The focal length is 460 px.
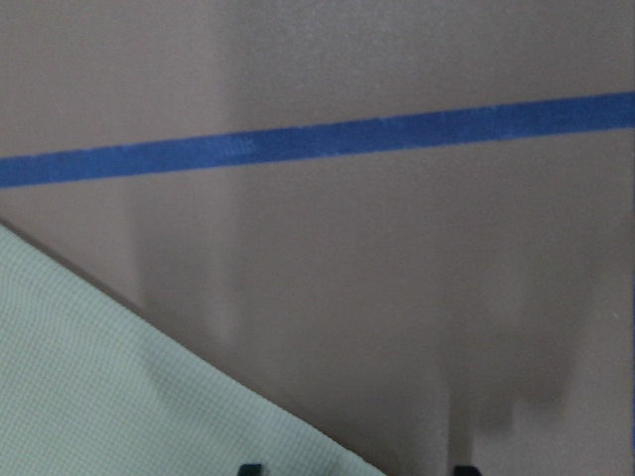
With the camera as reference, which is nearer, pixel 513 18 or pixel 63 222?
pixel 513 18

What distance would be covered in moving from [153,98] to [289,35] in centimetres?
4.7

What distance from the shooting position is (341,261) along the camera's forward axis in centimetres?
14.7

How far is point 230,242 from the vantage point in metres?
0.150

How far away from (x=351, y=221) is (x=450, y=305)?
4.1cm

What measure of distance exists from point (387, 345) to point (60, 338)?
113mm

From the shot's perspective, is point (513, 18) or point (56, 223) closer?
point (513, 18)

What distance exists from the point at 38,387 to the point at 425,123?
0.529ft

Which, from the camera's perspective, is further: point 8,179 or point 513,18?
point 8,179

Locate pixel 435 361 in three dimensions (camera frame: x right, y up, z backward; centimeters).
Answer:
(3.8, -4.0, -14.9)

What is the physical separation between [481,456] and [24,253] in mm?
168

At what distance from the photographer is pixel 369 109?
0.456 ft

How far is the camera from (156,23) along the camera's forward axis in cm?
14.2

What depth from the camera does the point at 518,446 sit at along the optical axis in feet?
0.491

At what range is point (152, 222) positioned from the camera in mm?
152

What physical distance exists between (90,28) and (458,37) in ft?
0.372

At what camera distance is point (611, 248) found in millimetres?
138

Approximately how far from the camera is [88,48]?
14.5 centimetres

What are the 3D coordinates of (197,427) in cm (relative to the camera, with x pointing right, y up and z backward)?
(-4.1, -6.5, -15.7)

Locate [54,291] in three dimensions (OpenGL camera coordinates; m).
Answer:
(-0.091, -0.019, -0.157)

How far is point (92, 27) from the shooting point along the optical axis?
0.144 metres
